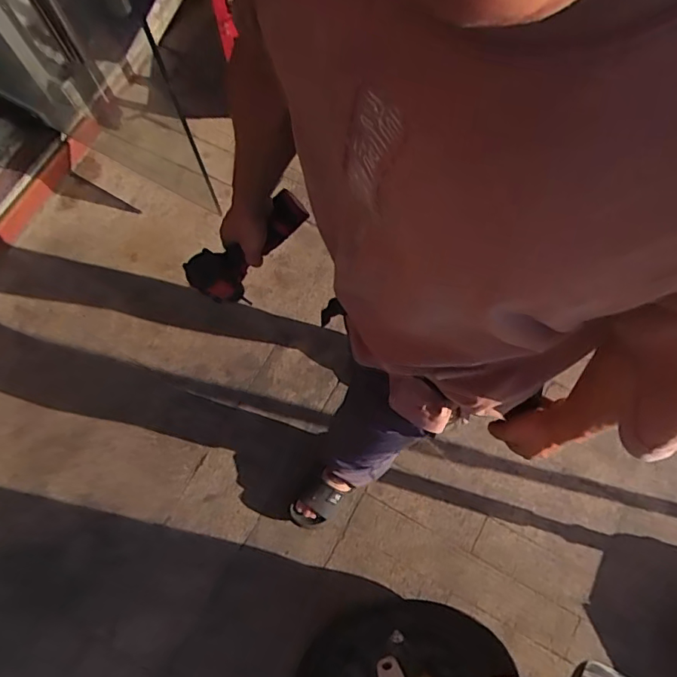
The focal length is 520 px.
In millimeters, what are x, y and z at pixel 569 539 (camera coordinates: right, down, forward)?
(559, 486, 1270)

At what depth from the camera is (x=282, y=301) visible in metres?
1.413

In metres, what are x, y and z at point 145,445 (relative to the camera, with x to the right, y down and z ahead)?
(-0.488, 0.269, 1.325)

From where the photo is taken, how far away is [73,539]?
4.020ft

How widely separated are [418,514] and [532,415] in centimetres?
77.2

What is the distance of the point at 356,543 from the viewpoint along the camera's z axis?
124.4 cm

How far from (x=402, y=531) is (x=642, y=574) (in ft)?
1.870

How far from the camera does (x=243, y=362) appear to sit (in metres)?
1.370

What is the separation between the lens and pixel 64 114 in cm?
140.9

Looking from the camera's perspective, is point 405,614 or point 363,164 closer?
point 363,164

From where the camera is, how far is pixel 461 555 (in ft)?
4.101

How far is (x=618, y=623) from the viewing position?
1.202 meters

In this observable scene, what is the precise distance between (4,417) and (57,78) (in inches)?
35.16

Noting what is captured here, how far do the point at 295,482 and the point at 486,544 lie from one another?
1.584ft

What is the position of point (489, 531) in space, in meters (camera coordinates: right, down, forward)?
(0.366, 0.468, 1.271)

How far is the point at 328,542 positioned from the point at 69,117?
1.299m

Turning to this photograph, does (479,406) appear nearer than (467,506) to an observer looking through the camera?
Yes

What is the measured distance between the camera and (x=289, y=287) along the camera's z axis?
1.423 metres

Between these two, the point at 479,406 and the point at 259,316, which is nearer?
the point at 479,406

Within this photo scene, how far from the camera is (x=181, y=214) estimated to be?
142.9 centimetres

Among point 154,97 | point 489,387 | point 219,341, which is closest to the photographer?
point 489,387

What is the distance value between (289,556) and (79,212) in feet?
3.438

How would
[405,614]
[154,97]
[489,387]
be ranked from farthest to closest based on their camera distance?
[154,97] > [405,614] > [489,387]
